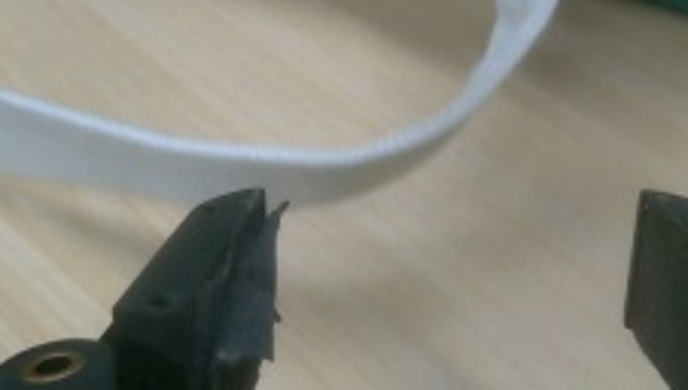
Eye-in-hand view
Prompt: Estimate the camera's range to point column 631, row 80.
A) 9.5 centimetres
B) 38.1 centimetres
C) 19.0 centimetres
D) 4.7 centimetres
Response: C) 19.0 centimetres

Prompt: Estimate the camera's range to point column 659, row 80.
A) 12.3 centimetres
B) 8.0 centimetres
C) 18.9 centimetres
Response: C) 18.9 centimetres

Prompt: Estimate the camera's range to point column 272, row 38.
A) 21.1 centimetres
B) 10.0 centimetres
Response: A) 21.1 centimetres

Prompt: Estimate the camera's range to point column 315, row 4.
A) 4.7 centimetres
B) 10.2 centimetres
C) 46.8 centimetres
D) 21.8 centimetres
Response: D) 21.8 centimetres

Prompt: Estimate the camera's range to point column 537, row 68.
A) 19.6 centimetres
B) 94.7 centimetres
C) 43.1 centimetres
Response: A) 19.6 centimetres

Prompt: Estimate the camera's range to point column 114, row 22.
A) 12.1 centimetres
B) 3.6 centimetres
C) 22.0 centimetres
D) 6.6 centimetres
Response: C) 22.0 centimetres

